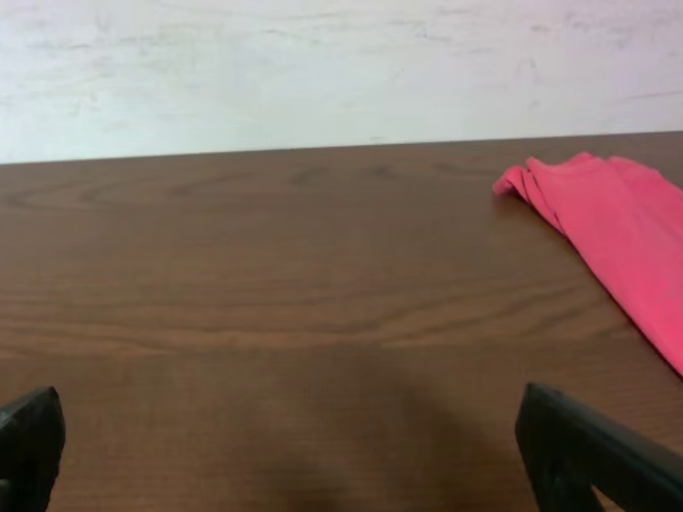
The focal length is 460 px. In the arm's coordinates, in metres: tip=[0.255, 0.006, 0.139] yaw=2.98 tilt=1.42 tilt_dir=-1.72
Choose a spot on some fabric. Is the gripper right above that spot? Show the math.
Fabric: pixel (662, 255)
Where the gripper would land: below the picture
Gap right in the picture: about 0.273 m
Gap up in the picture: about 0.233 m
Picture right, in the arm's axes = (cos(yaw), sin(yaw)) = (cos(2.98), sin(2.98)) = (-0.987, 0.161)
Picture up, in the arm's axes = (-sin(yaw), cos(yaw)) = (-0.161, -0.987)
Move = gap right * picture right + gap up * picture up = 0.273 * (-0.987, 0.161) + 0.233 * (-0.161, -0.987) = (-0.307, -0.186) m
Goal = tip + move = (0.255, 0.006) + (-0.307, -0.186) = (-0.052, -0.180) m
Distance to move = sqrt((-0.307)^2 + (-0.186)^2) = 0.359 m
Lined up (within 0.02 m)? 0.359 >= 0.02, so no
